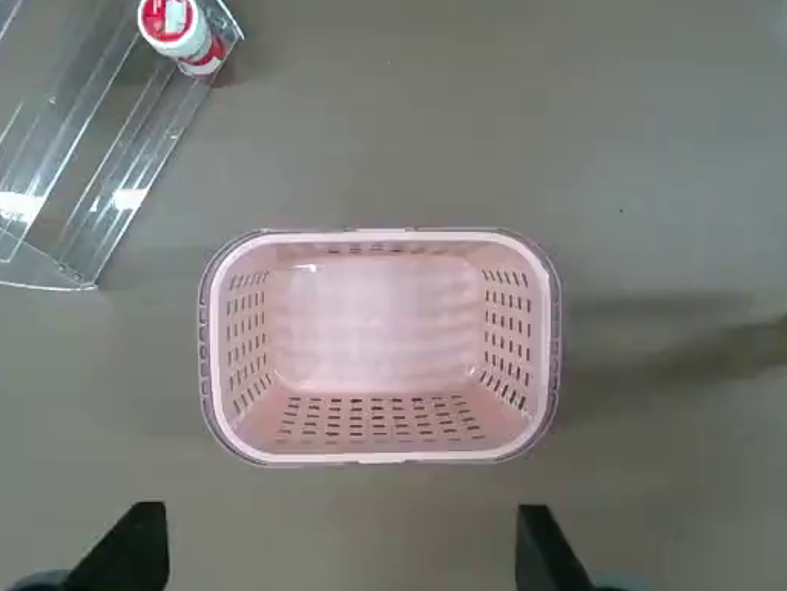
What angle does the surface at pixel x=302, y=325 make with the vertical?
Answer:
89°
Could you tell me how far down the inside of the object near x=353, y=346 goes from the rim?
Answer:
6.8in
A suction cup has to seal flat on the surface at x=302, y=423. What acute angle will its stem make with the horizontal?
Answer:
5°
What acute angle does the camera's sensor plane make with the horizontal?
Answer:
6°
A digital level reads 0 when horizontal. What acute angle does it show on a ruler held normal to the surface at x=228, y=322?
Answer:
6°
